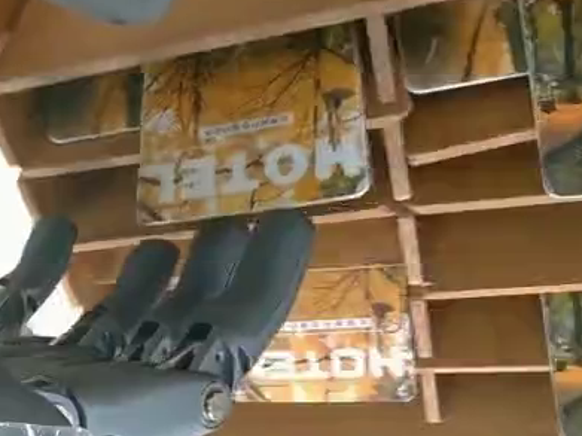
Could you work out the distance between point [471, 81] and point [471, 173] (meters)?
0.023 m
Judging by depth only, is point [471, 81] nearer to the viewer than point [365, 316]?
A) Yes
B) No
A) Yes
Distance of point [302, 241] from the lens?
A) 0.099 m
B) 0.145 m
B) 0.145 m
Tell me the distance from the viewpoint to point [317, 399].
A) 0.285 m
B) 0.190 m
B) 0.190 m
Please give distance of point [317, 399] from point [536, 20].
A) 0.113 m
B) 0.078 m
C) 0.054 m
A) 0.113 m
